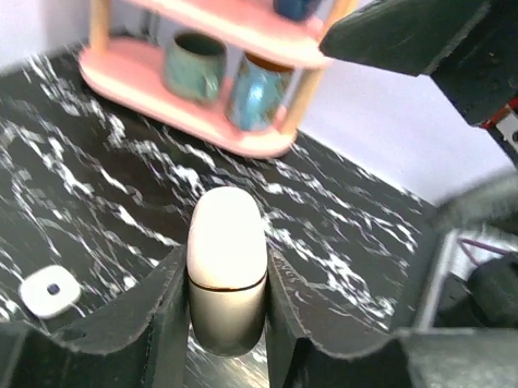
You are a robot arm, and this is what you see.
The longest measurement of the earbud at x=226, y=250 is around 5.1 cm.
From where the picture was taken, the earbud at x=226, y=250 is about 11.4 cm away.
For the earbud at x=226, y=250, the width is 2.2 cm.
